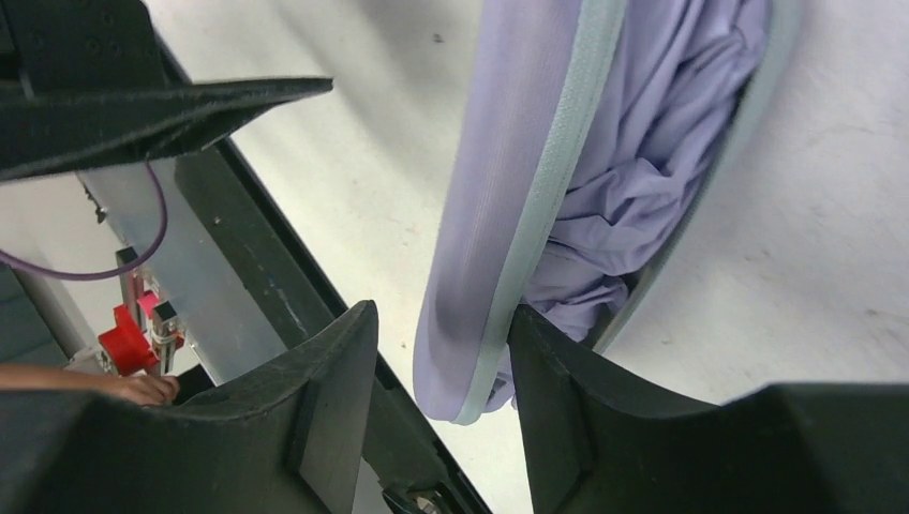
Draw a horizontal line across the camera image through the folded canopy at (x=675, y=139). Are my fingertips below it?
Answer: Yes.
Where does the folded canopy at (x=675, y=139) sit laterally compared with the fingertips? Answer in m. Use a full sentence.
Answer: The arm's lateral step to align the jaws with the folded canopy at (x=675, y=139) is 0.075 meters to the right.
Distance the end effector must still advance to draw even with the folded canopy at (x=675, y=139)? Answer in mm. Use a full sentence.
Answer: Looking down the gripper's axis, the fingertips are behind the folded canopy at (x=675, y=139) by 41 millimeters.
